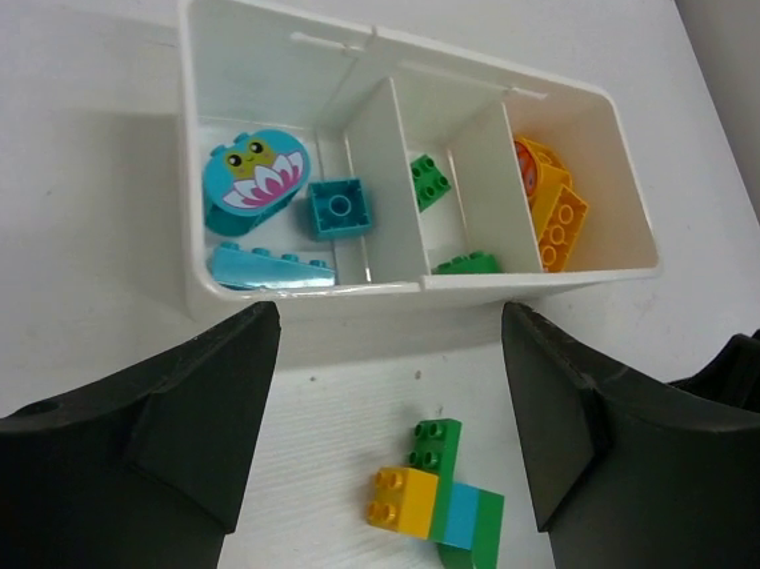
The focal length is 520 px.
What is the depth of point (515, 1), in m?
0.522
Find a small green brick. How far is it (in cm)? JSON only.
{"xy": [431, 183], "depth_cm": 36.3}
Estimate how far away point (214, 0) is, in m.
0.228
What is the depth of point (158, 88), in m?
0.296
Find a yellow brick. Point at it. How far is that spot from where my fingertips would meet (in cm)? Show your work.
Where the fingertips would meet: pixel (396, 313), depth: about 14.9 cm
Yellow brick: pixel (402, 505), depth: about 26.4 cm
Ahead = object depth - fingertip depth = 26.4 - 14.9 = 11.5 cm
Right of the fingertips: about -0.2 cm
Down from the fingertips: about 11.1 cm
Total distance = sqrt(ahead^2 + right^2 + down^2) = sqrt(11.5^2 + (-0.2)^2 + 11.1^2) = 16.0 cm
